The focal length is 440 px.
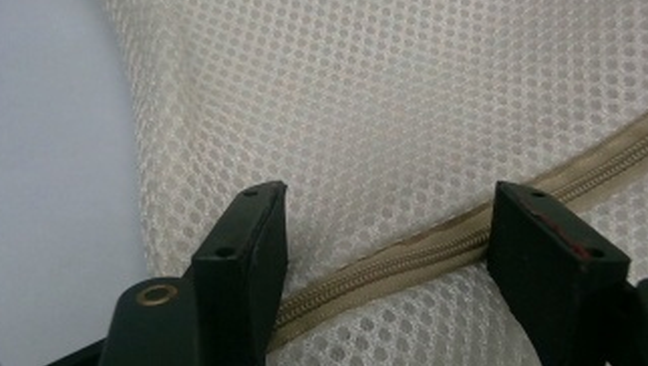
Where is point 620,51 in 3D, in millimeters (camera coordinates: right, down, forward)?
(79, -35, 111)

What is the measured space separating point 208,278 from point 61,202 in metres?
0.08

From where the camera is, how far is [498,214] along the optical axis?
9.0cm

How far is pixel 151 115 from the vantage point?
118mm

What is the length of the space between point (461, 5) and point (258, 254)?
0.11 metres

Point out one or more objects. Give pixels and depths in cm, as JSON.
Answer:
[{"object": "visible stretch", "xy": [395, 254], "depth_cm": 9.8}]

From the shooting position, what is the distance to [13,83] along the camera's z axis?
0.479ft

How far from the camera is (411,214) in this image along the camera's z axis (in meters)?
0.10

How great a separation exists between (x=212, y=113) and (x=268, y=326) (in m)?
0.07

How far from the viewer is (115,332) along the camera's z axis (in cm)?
5.9

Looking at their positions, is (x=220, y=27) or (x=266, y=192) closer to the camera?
(x=266, y=192)

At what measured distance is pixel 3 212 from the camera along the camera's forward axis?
0.403 feet

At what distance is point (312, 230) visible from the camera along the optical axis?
4.16 inches

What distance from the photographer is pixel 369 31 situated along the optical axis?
13.8 centimetres

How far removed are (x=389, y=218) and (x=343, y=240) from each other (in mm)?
12

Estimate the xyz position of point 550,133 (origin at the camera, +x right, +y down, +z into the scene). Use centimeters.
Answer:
(5.8, -1.3, 10.8)

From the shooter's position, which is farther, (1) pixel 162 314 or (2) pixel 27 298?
(2) pixel 27 298

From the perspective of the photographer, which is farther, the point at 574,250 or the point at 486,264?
the point at 486,264
